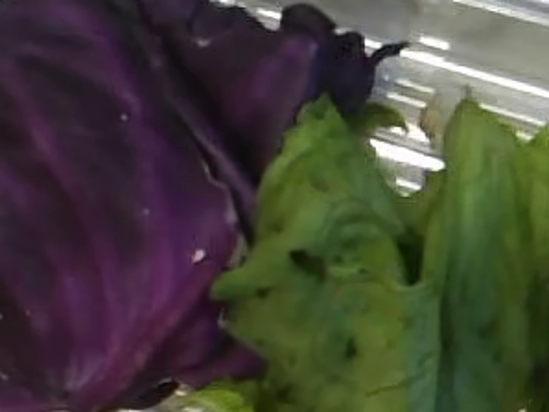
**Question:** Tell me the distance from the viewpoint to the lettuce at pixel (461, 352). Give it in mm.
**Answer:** 176

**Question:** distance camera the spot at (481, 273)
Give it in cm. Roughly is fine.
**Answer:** 18

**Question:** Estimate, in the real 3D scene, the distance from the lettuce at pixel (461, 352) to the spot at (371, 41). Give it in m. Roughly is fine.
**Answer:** 0.08

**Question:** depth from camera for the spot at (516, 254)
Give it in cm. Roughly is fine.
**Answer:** 18

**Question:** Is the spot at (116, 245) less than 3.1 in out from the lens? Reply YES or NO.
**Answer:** NO

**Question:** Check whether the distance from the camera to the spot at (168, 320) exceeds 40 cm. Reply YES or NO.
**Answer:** NO

